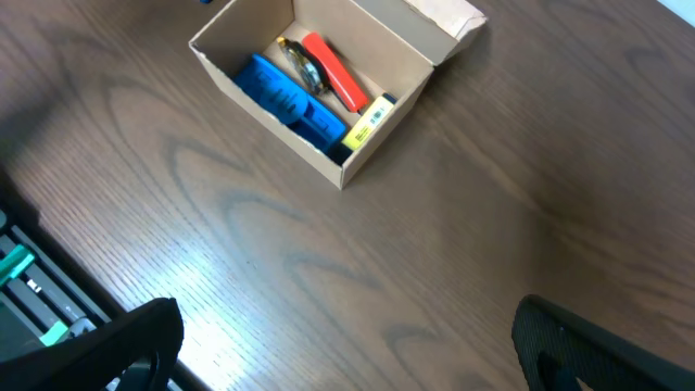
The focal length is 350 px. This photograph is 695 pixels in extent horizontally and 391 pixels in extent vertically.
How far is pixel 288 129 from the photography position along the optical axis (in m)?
0.32

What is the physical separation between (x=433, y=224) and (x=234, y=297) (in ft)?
0.78

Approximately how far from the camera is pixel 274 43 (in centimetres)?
43.7

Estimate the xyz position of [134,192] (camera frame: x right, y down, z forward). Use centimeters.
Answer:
(-24.0, -0.1, 40.0)

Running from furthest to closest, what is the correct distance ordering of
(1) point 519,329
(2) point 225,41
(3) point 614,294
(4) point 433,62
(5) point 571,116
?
(5) point 571,116
(3) point 614,294
(2) point 225,41
(4) point 433,62
(1) point 519,329

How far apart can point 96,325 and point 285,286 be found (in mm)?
195

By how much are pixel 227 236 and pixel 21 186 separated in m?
0.24

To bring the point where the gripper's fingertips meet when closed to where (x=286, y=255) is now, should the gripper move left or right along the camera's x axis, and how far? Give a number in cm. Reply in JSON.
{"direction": "left", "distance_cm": 6.5}

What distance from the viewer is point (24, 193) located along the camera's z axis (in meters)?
0.40

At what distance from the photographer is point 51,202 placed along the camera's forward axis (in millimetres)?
395

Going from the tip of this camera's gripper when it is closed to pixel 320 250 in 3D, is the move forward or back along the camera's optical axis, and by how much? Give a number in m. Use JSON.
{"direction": "forward", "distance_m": 0.302}

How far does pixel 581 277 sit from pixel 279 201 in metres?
0.36

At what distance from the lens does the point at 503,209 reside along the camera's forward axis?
412mm

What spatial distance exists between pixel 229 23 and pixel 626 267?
0.51 m

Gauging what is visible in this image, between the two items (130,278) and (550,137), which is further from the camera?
(550,137)

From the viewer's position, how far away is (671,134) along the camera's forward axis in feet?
1.43

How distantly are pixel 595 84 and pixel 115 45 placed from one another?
0.60 metres

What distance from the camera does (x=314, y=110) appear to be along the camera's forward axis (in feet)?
1.31

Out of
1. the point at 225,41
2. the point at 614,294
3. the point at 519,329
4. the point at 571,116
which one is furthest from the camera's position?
the point at 571,116

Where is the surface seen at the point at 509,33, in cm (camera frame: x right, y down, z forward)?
(21.4, -20.8, 45.2)

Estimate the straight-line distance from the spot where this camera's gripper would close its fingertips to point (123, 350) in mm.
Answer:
51

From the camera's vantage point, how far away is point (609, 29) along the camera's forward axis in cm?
45.8

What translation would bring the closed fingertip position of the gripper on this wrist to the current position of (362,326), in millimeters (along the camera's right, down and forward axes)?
(20, 110, 290)

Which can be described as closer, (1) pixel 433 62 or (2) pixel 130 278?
(1) pixel 433 62

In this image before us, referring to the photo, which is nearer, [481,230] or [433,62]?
[433,62]

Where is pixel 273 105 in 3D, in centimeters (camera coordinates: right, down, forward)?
(-7.9, -9.8, 39.2)

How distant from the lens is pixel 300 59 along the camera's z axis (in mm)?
396
